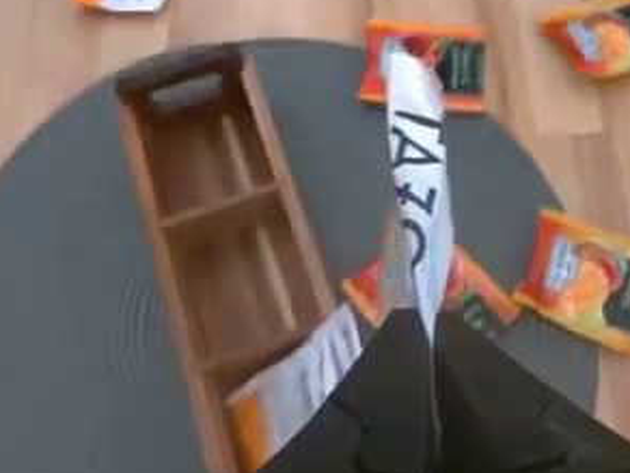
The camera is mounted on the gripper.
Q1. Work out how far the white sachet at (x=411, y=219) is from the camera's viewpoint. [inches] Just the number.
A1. 4.4

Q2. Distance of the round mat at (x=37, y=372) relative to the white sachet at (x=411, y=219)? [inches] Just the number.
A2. 13.2

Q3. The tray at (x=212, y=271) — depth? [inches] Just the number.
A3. 15.5

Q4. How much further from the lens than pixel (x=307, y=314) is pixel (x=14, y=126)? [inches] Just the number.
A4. 3.0

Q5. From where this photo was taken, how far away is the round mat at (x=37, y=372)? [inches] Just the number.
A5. 15.5

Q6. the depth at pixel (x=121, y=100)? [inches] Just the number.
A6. 15.2

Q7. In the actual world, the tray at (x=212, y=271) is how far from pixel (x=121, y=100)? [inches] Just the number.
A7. 4.1

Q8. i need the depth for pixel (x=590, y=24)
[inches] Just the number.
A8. 16.9

